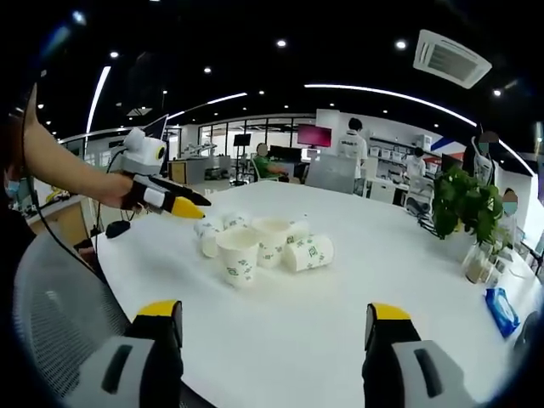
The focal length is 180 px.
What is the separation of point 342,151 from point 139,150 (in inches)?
96.30

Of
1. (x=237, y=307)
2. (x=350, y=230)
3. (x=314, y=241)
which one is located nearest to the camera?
(x=237, y=307)

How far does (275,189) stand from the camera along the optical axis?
1.036m

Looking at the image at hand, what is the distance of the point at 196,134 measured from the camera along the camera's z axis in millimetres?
4996

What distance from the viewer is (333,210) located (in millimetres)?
741

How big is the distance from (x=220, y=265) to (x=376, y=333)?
319 millimetres

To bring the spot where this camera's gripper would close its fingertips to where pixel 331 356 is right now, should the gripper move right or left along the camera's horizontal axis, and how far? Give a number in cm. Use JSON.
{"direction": "right", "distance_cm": 6.2}

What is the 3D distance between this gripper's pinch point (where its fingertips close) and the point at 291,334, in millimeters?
126

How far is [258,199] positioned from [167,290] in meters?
0.621

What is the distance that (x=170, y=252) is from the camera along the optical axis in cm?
36.3

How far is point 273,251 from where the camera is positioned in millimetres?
333

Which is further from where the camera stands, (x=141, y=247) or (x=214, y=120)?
(x=214, y=120)

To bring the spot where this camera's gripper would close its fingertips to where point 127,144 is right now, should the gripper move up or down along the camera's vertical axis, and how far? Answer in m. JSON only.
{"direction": "up", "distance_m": 0.176}

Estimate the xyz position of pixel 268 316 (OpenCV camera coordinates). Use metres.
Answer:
(-0.007, 0.142, 0.233)

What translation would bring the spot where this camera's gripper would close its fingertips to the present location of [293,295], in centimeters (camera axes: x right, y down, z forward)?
(2.3, 7.2, 15.0)

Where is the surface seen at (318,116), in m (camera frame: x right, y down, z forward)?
(1.306, -2.950, 4.465)

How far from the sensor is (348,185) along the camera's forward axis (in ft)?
4.952

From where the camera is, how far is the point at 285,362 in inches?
6.35

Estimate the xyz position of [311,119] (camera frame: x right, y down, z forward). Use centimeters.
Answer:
(117.9, -305.7, 481.4)

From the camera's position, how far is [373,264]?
0.364 m

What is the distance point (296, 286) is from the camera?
30.0 cm

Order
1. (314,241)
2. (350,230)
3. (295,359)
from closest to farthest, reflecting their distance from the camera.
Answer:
1. (295,359)
2. (314,241)
3. (350,230)

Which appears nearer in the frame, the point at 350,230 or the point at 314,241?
the point at 314,241

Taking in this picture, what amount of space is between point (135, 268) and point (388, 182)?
3.256 m

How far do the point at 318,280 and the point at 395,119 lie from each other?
551.5cm

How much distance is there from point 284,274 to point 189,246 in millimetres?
236

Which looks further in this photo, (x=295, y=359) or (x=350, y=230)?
(x=350, y=230)
